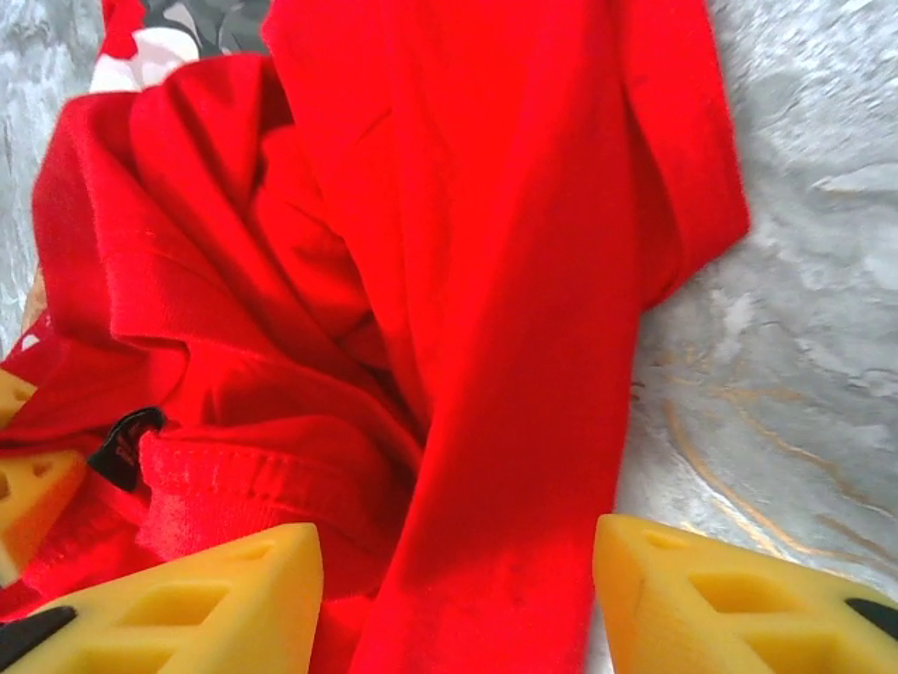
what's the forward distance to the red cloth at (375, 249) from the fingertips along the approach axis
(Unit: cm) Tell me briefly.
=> About 6.7 cm along the axis.
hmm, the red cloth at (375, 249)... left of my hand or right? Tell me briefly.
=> Hmm, left.
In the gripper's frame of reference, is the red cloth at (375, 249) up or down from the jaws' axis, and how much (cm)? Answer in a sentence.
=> That's 3.3 cm up, gripper frame.
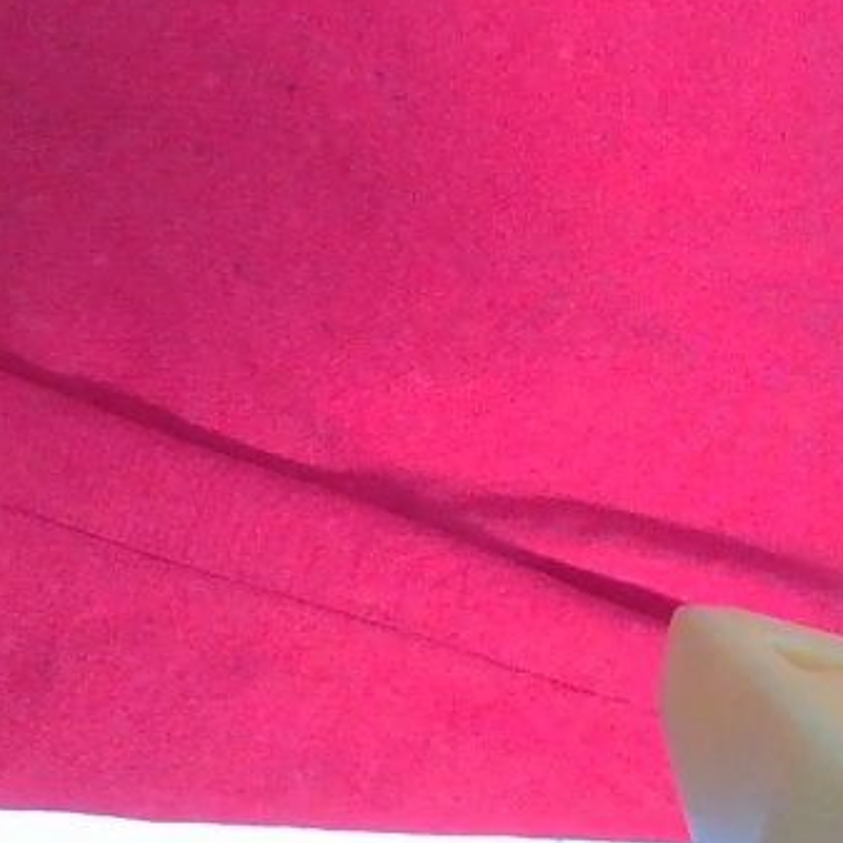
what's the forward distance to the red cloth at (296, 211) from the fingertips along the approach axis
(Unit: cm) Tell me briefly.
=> About 9.3 cm along the axis.
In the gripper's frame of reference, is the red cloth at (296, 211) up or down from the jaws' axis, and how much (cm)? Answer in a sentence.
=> That's 1.0 cm up, gripper frame.
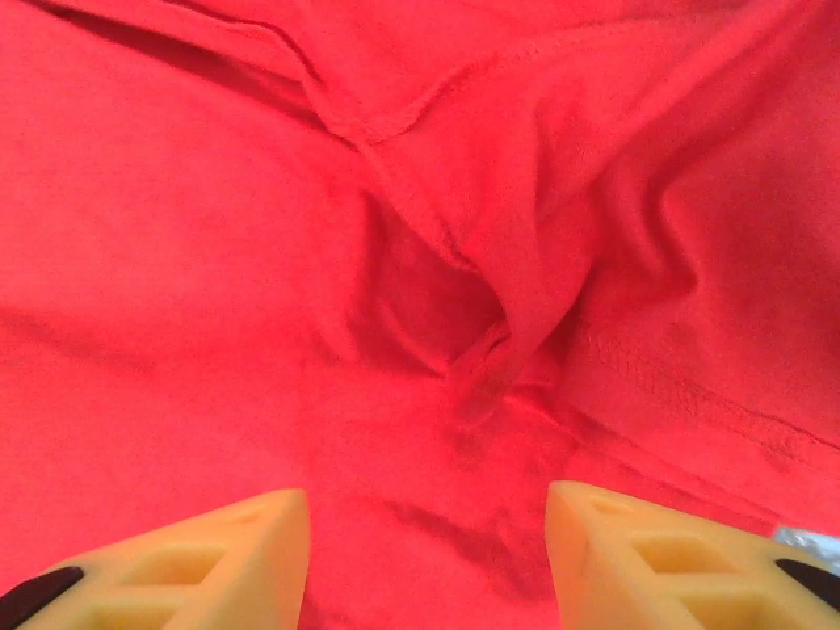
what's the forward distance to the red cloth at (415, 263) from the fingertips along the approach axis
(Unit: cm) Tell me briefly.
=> About 7.5 cm along the axis.
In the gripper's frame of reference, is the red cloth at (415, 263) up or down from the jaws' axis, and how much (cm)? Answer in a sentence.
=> That's 2.1 cm up, gripper frame.
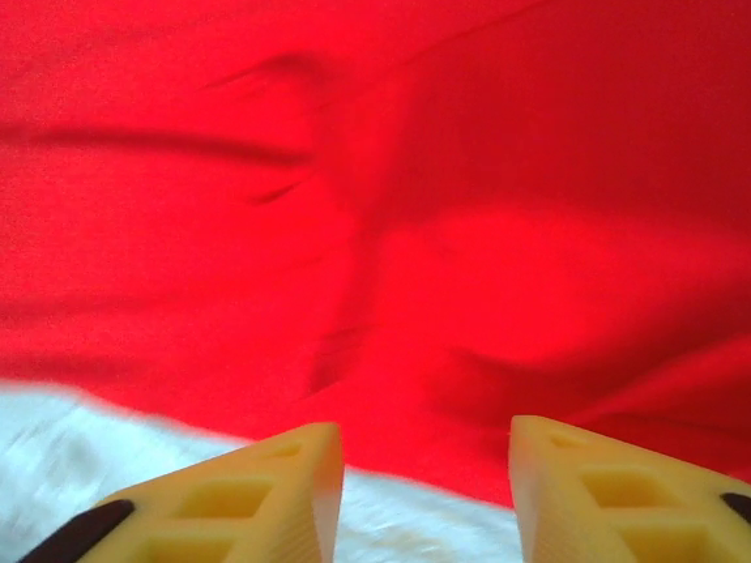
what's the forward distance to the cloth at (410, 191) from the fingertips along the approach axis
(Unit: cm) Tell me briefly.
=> About 9.4 cm along the axis.
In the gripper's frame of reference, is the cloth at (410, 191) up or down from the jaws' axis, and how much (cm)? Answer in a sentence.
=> That's 1.7 cm up, gripper frame.
